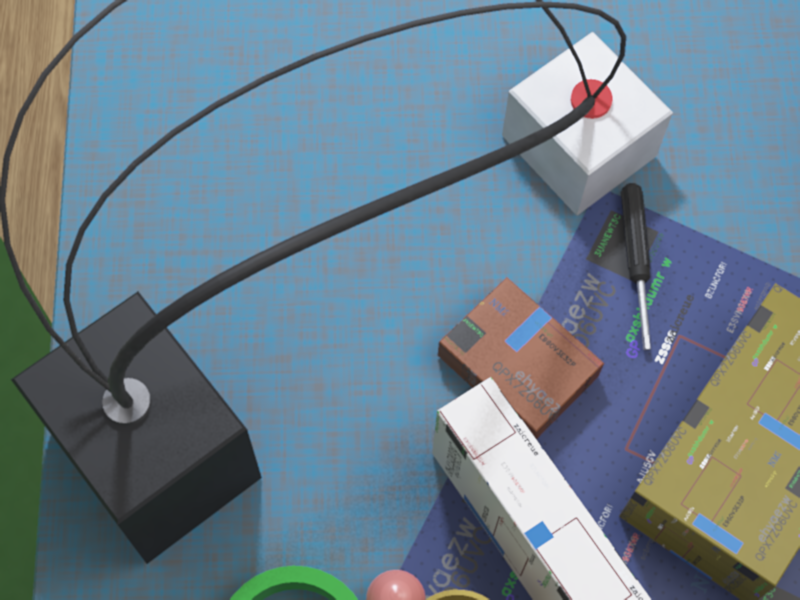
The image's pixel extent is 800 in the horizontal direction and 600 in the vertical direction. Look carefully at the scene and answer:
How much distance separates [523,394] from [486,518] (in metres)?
0.086

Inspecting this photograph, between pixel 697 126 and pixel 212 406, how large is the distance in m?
0.430

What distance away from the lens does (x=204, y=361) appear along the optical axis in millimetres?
965

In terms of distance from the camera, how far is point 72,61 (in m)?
1.054

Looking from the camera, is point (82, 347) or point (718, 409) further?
point (718, 409)

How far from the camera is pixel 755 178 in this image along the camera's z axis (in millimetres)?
1022

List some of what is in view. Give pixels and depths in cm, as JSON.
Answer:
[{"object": "box", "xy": [521, 355], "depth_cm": 93.6}]

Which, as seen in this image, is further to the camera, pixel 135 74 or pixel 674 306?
pixel 135 74

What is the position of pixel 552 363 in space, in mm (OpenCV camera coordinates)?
(101, 42, 934)

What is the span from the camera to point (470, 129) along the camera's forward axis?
1035 mm

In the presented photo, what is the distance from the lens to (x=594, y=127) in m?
0.961

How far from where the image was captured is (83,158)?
1023 mm

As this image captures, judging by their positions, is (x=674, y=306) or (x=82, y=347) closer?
(x=82, y=347)

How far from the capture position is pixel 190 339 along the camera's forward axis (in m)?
0.971

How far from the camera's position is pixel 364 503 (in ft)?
3.045

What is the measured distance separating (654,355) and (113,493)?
379 millimetres

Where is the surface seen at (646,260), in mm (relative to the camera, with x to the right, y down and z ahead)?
(170, -27, 978)

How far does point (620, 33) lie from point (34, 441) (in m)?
0.982
